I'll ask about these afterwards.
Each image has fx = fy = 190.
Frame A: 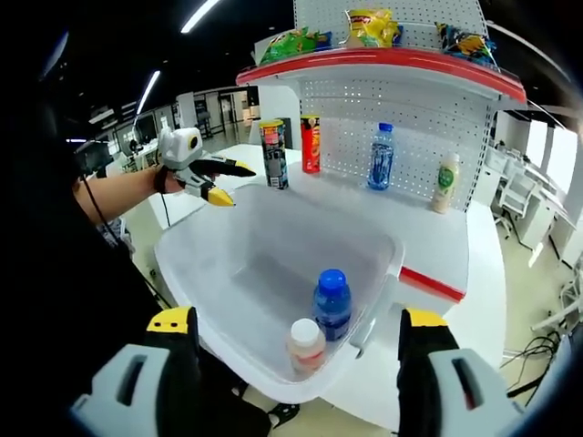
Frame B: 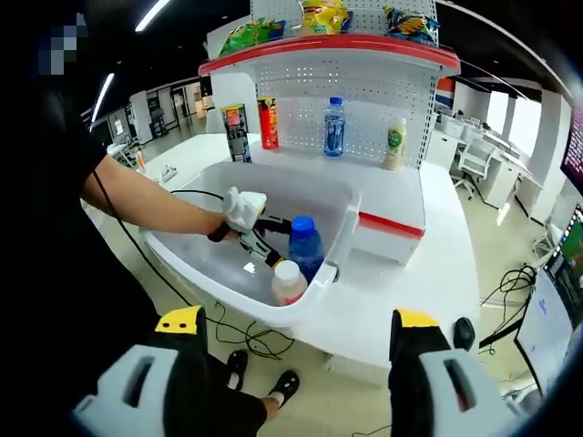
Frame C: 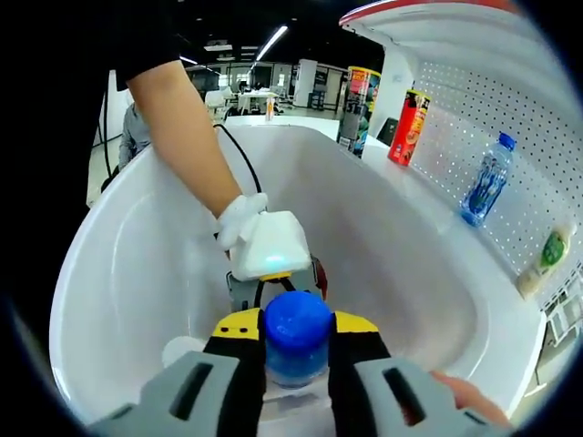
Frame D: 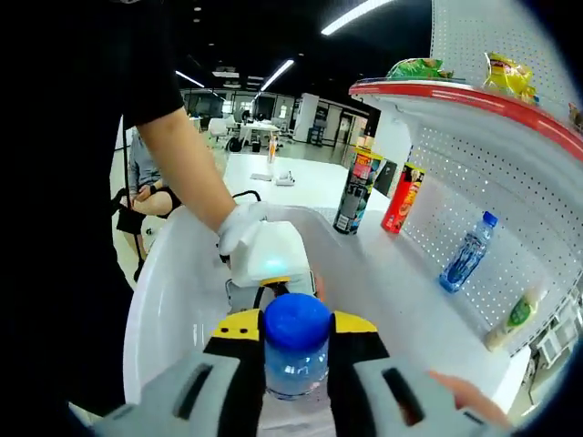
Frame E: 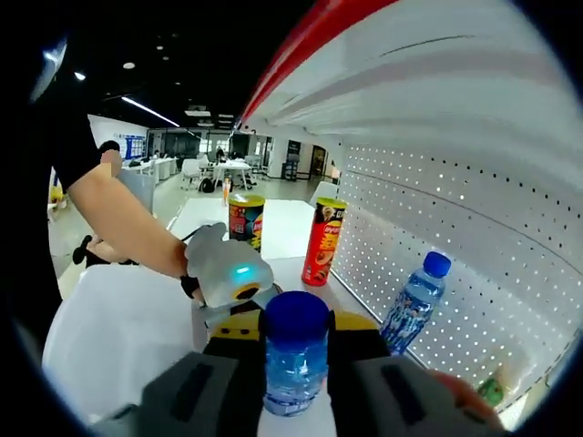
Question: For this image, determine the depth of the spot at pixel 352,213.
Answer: Roughly 48.5 cm.

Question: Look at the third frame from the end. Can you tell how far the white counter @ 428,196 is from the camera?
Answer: Roughly 33.9 cm from the viewpoint.

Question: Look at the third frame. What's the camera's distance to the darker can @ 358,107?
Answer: I'd say 32.5 cm.

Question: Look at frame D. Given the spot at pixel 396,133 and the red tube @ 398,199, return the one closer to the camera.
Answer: The red tube @ 398,199 is closer to the camera.

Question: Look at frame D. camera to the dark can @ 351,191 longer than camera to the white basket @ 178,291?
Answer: Yes.

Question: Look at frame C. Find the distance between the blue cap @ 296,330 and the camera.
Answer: The depth is 8.8 cm.

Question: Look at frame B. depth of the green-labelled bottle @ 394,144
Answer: It's 50.3 cm away.

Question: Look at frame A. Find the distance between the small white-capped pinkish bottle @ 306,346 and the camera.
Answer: About 22.0 cm.

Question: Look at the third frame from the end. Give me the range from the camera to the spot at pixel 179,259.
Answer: Somewhere near 30.8 cm.

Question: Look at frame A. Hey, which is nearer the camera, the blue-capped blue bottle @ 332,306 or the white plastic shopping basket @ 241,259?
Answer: The blue-capped blue bottle is nearer the lens.

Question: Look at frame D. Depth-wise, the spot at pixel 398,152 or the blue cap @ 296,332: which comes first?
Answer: It looks like the blue cap @ 296,332 is nearer.

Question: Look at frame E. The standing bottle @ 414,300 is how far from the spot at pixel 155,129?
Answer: The distance is about 847.6 cm.

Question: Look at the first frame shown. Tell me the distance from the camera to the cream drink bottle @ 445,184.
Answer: I'd estimate 39.9 cm.

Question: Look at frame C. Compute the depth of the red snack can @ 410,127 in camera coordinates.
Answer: That's 39.1 cm.

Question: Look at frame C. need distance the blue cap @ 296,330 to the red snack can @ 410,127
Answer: ~50.7 cm

